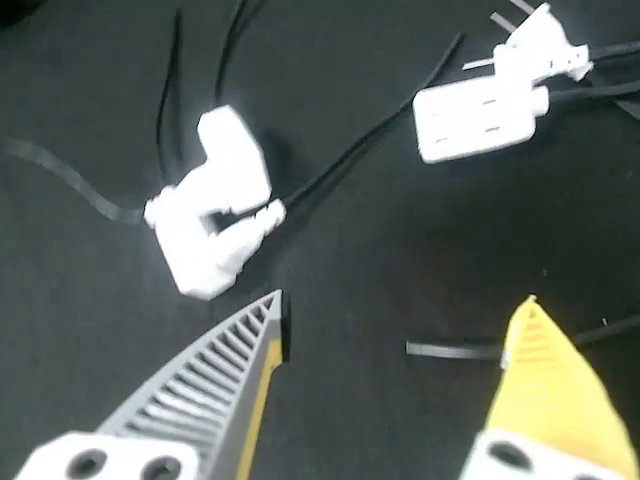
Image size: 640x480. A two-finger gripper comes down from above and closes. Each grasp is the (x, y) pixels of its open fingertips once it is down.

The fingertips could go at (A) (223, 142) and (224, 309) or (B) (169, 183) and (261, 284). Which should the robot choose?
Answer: B

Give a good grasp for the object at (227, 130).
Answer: [[180, 172], [282, 260]]

